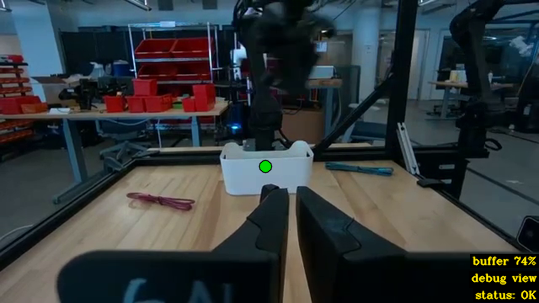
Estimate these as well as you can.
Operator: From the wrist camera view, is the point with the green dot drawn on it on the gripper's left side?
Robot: yes
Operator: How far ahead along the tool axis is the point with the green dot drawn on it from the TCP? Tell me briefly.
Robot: 411 mm along the approach axis.
